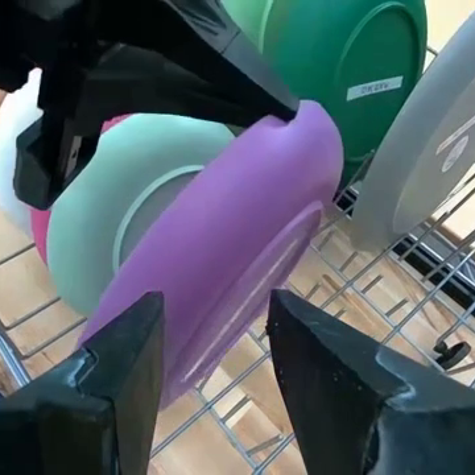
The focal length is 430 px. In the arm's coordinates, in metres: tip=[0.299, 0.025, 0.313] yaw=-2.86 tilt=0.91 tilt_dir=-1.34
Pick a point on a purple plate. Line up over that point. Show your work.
Purple plate: at (215, 269)
Going straight down, the gripper lands at: (171, 440)
Error right in the image ≈ 0.000 m
Error up in the image ≈ 0.020 m
Image right, in the arm's axes = (cos(yaw), sin(yaw)) = (cos(-2.86), sin(-2.86)) = (-0.961, -0.278)
Image up, in the arm's axes = (-sin(yaw), cos(yaw)) = (0.278, -0.961)
Move = error right * image right + error up * image up = 0.000 * (-0.961, -0.278) + 0.020 * (0.278, -0.961) = (0.006, -0.019) m
Target = tip + move = (0.299, 0.025) + (0.006, -0.019) = (0.305, 0.006) m
Distance to move = sqrt(0.006^2 + (-0.019)^2) = 0.01992 m
Lined up before moving (within 0.02 m)? 0.01992 < 0.02, so yes
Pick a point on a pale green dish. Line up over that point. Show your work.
Pale green dish: at (118, 198)
Going straight down, the gripper lands at: (171, 440)
Error right in the image ≈ -0.047 m
Error up in the image ≈ 0.132 m
Image right, in the arm's axes = (cos(yaw), sin(yaw)) = (cos(-2.86), sin(-2.86)) = (-0.961, -0.278)
Image up, in the arm's axes = (-sin(yaw), cos(yaw)) = (0.278, -0.961)
Move = error right * image right + error up * image up = -0.047 * (-0.961, -0.278) + 0.132 * (0.278, -0.961) = (0.082, -0.114) m
Target = tip + move = (0.299, 0.025) + (0.082, -0.114) = (0.381, -0.089) m
Distance to move = sqrt(0.082^2 + (-0.114)^2) = 0.140 m
Lined up before moving (within 0.02 m)? 0.140 >= 0.02, so no
